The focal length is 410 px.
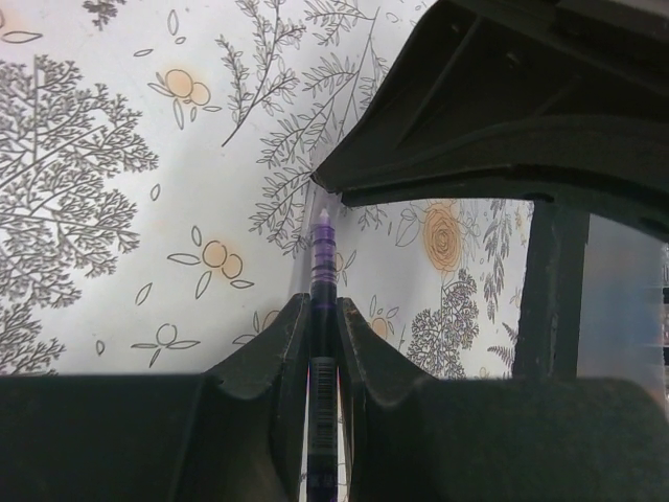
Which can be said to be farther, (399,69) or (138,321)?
(399,69)

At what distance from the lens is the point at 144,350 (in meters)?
0.126

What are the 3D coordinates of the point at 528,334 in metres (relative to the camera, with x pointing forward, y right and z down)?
(0.309, 0.153, 0.060)

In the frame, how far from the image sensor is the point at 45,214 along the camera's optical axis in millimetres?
112

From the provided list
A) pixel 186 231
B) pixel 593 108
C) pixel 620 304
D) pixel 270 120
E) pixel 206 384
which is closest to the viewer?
pixel 206 384

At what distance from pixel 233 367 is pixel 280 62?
13.9cm

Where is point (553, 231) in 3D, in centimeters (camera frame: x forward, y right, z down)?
(36.5, 20.4, -2.1)

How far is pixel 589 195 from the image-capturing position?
11.9 cm

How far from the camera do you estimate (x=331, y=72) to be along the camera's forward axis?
194 millimetres

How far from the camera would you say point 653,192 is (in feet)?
0.340

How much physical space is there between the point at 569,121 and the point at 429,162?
4.4 cm

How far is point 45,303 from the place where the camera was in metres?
0.110

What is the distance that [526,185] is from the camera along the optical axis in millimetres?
130

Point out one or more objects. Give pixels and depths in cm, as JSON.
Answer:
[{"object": "thin dark pen", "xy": [322, 263], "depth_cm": 15.3}]

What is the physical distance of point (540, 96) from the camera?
120 millimetres

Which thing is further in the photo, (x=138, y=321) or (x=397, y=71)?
(x=397, y=71)

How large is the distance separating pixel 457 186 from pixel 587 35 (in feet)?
0.181

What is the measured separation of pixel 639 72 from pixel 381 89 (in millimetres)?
83
